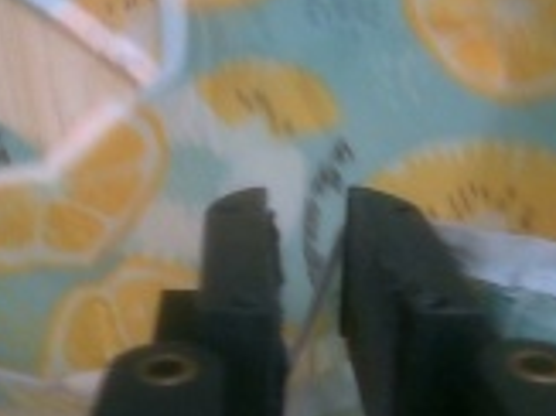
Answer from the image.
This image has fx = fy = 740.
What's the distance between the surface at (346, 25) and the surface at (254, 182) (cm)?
4.0 cm

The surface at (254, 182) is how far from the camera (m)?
0.145 m

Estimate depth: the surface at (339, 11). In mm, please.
158 mm

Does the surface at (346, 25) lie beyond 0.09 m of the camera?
yes

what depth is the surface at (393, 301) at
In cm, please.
7.7 cm

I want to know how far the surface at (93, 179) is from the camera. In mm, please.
143 mm

